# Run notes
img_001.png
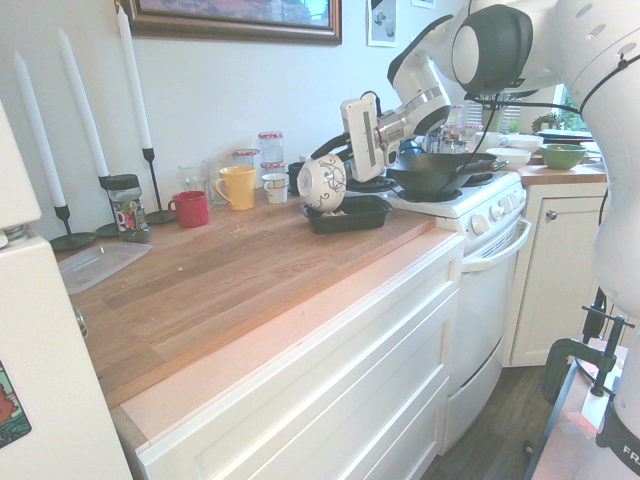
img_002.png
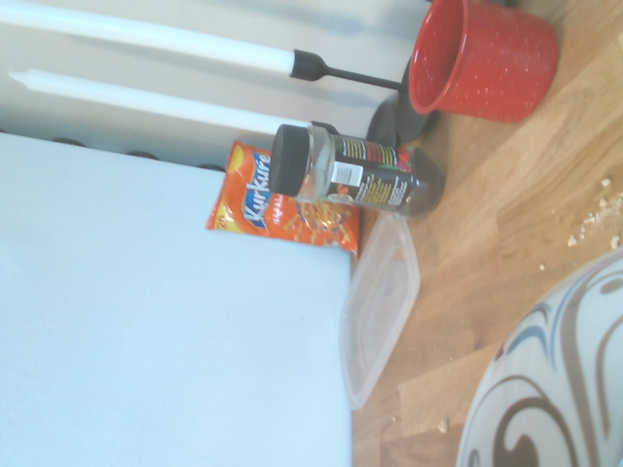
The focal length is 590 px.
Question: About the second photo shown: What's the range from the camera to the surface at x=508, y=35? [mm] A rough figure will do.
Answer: about 388 millimeters

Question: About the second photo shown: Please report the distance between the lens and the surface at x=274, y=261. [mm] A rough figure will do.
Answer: about 782 millimeters

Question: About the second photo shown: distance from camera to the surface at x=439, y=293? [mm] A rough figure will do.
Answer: about 513 millimeters

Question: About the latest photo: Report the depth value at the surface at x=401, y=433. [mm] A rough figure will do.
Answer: about 551 millimeters

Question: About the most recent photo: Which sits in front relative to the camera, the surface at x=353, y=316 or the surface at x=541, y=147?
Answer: the surface at x=541, y=147

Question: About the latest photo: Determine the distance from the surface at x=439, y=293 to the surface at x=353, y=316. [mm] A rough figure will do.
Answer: about 213 millimeters

